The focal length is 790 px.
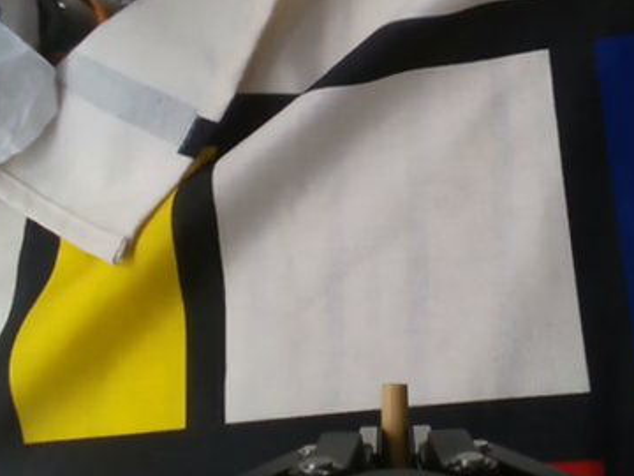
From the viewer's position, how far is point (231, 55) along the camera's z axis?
0.376 metres

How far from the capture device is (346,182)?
0.374 meters

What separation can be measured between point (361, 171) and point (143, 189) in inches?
4.03

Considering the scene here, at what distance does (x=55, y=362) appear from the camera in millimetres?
392

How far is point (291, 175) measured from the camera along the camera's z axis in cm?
37.6

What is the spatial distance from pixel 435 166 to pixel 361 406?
11.3 centimetres

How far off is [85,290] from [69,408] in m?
0.056

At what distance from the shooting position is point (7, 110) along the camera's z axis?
39.5cm

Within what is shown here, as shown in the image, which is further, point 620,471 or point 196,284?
point 196,284

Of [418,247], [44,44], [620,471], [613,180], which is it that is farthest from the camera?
[44,44]

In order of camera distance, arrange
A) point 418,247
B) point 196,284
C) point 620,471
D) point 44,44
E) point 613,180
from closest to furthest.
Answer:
1. point 620,471
2. point 613,180
3. point 418,247
4. point 196,284
5. point 44,44

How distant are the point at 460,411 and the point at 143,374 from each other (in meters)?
0.150

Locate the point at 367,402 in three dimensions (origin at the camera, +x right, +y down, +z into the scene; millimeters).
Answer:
(22, 73, 353)

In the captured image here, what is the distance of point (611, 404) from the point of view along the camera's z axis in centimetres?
32.0

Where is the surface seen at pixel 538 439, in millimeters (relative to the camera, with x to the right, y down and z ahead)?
(92, 84, 327)

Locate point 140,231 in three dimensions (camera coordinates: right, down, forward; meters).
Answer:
(-0.081, -0.003, 0.381)

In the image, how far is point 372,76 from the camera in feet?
1.209

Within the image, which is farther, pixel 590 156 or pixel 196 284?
pixel 196 284

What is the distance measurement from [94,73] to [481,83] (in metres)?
0.185

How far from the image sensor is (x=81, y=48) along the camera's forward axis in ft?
1.302

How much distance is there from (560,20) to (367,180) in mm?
117

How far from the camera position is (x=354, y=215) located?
37.1 cm

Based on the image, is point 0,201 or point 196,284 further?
point 0,201
